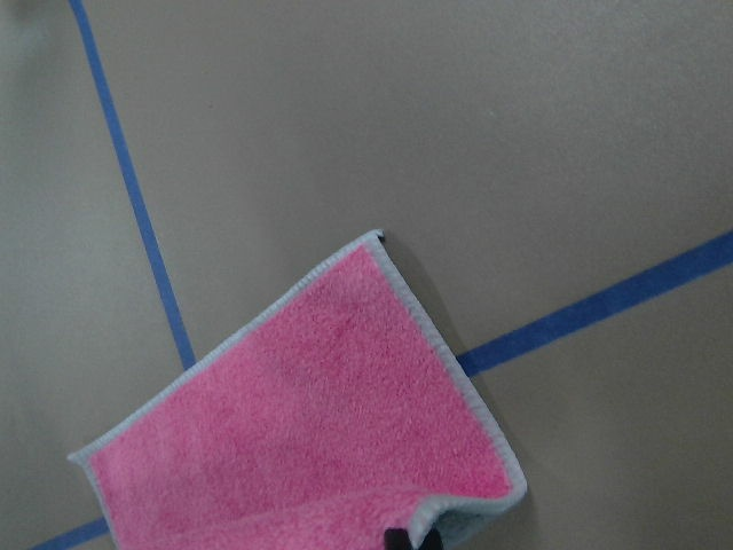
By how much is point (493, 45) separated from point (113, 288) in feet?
0.860

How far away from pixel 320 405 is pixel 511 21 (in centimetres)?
19.3

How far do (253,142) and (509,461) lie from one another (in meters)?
0.204

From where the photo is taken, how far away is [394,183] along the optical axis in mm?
247

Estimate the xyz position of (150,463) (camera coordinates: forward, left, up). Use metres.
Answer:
(0.305, 0.125, -0.110)

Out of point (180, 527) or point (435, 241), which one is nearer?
point (435, 241)

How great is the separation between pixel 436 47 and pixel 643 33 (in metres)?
0.084

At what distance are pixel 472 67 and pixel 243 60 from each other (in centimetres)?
13.4

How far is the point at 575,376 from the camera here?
0.205 metres

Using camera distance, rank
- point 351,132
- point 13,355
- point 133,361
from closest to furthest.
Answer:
point 351,132 < point 133,361 < point 13,355

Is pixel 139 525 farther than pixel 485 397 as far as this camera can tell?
Yes

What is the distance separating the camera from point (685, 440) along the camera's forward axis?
0.614 feet

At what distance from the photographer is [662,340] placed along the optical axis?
19.2 cm

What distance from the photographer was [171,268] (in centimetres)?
31.1

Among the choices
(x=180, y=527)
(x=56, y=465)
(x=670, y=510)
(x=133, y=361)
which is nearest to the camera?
(x=670, y=510)

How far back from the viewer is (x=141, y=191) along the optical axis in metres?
0.328

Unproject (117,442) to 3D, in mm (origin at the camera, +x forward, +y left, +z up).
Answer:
(320, 151, -103)

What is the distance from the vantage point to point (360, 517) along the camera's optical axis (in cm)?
21.3

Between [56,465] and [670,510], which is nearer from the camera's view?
[670,510]

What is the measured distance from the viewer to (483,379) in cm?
22.2

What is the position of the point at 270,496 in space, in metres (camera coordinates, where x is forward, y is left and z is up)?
(0.265, 0.048, -0.112)

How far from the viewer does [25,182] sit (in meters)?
0.387

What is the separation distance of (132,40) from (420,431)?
0.302m
